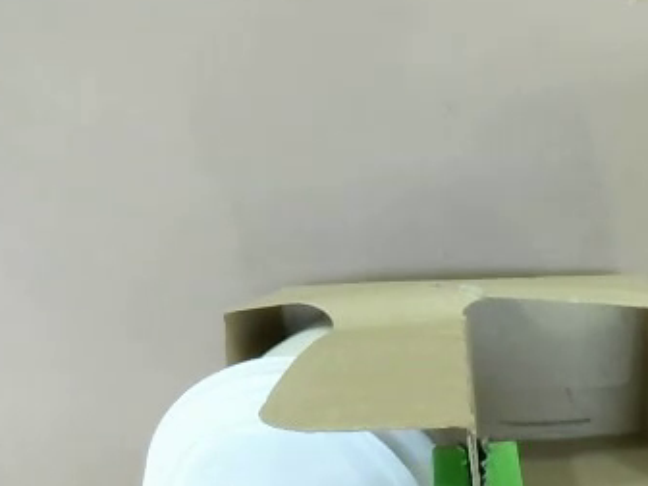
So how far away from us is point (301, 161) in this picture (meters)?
0.381 meters.

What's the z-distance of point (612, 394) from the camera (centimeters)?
35.0 centimeters.

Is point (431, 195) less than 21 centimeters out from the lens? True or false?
False.

